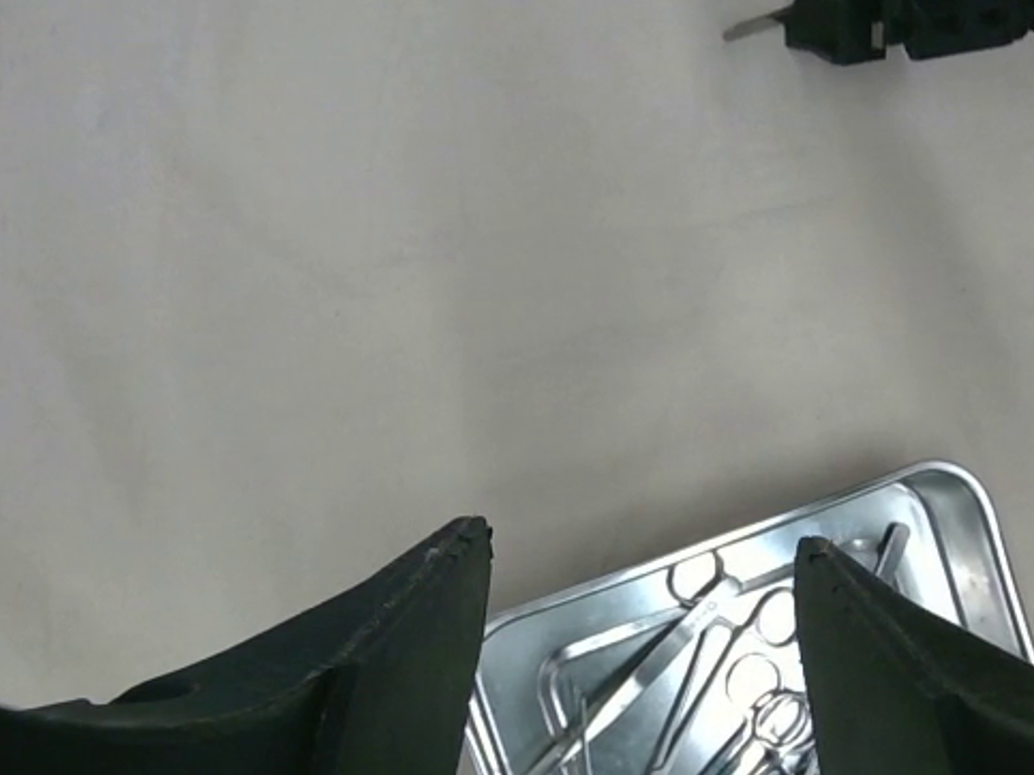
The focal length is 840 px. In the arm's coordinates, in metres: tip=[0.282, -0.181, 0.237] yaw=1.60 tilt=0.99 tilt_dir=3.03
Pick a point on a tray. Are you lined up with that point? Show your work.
Tray: pixel (574, 641)
Spot straight below the gripper: (539, 533)
Offset right in the image ≈ 0.018 m
Offset up in the image ≈ -0.047 m
Image right, in the arm's axes = (cos(yaw), sin(yaw)) = (cos(1.60), sin(1.60)) = (-0.029, 1.000)
Image up, in the arm's axes = (-sin(yaw), cos(yaw)) = (-1.000, -0.029)
Move = offset right × image right + offset up × image up = 0.018 × (-0.029, 1.000) + (-0.047) × (-1.000, -0.029) = (0.046, 0.019) m
New position = tip + move = (0.282, -0.181) + (0.046, 0.019) = (0.328, -0.162) m
Length of the move = √(0.046² + 0.019²) = 0.050 m
Lined up (within 0.02 m)? 0.050 ≥ 0.02, so no
